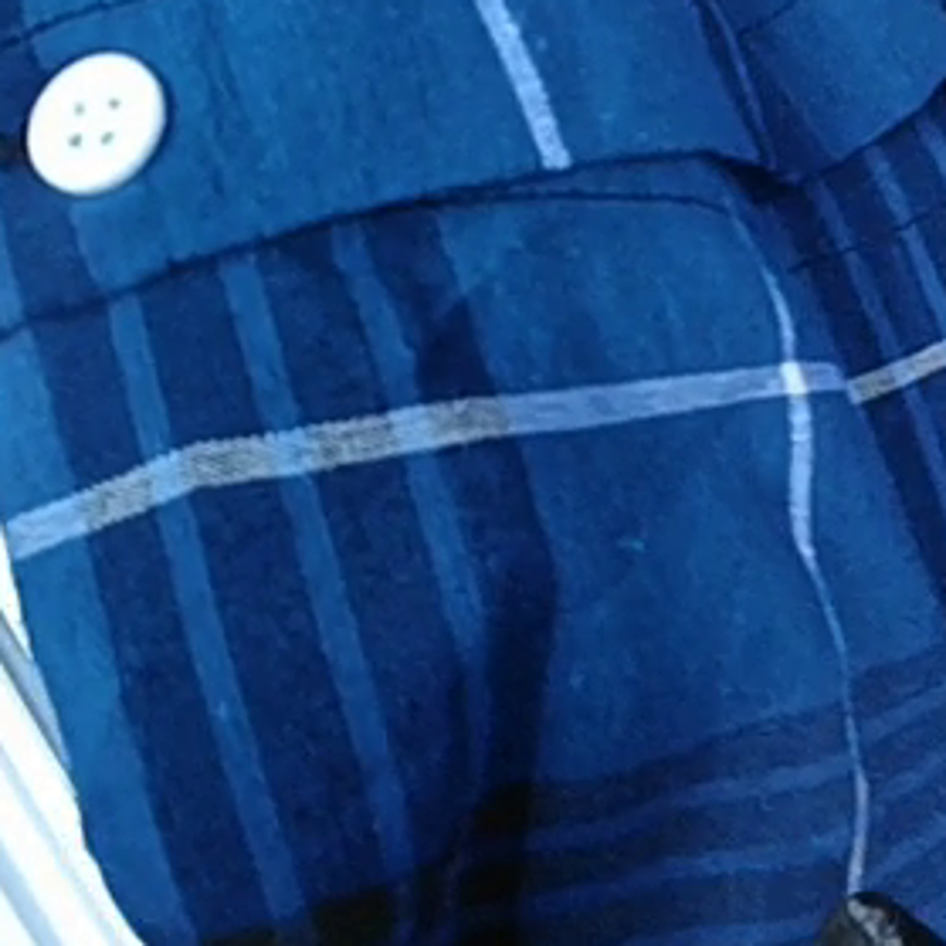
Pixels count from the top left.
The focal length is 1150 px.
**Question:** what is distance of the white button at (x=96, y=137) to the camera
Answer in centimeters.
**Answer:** Roughly 9.3 cm.

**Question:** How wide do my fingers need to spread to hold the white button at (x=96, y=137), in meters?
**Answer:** Roughly 0.013 m.

